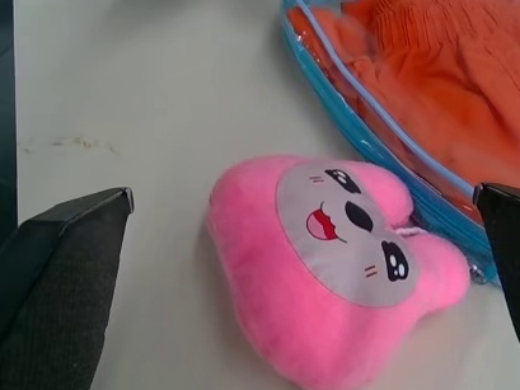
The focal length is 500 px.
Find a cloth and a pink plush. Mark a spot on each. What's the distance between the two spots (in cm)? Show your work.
Cloth: pixel (497, 87), depth ≈ 25.8 cm
Pink plush: pixel (331, 283), depth ≈ 15.9 cm
Difference across the image ≈ 12.4 cm
Depth difference = 25.8 − 15.9 = 9.9 cm
Total distance = √(difference across the image² + depth difference²) = √(12.4² + 9.9²) = 15.9 cm
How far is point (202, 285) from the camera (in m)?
0.206
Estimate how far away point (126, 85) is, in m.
0.286
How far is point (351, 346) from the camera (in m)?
0.156
